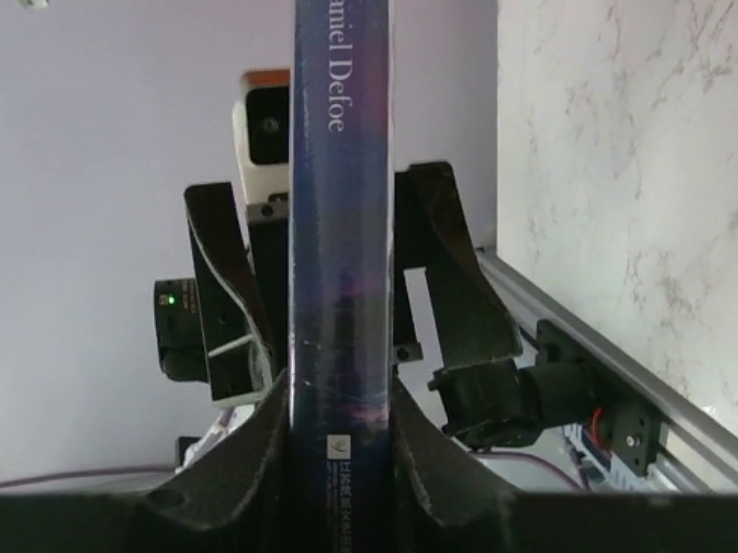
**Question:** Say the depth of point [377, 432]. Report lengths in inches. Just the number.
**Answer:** 4.0

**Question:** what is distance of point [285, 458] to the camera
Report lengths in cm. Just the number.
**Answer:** 10.4

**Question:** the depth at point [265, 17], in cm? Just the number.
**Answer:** 69.1

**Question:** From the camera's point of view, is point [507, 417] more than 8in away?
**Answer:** Yes.

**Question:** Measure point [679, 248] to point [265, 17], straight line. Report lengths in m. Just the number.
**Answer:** 0.512

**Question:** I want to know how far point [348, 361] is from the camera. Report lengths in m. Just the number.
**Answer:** 0.101

